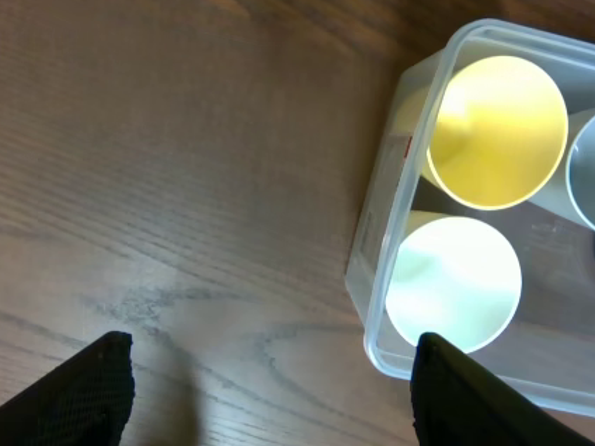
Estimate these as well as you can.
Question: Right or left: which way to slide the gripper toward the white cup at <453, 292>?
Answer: Right

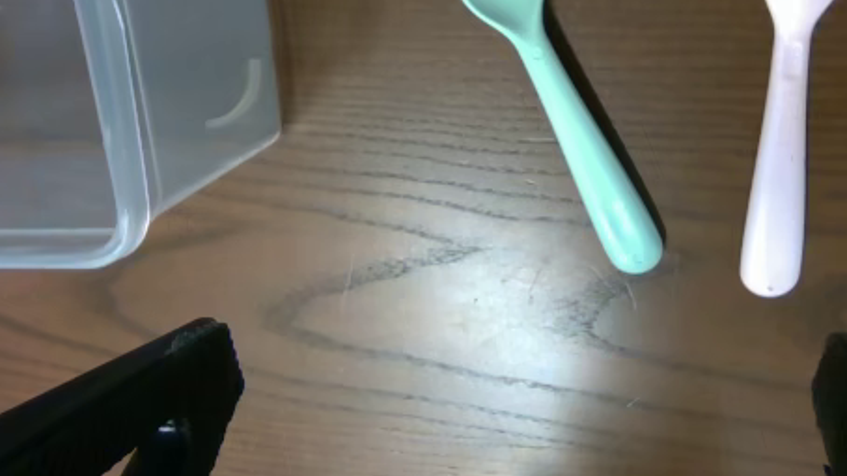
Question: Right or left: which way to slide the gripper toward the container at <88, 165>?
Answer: Left

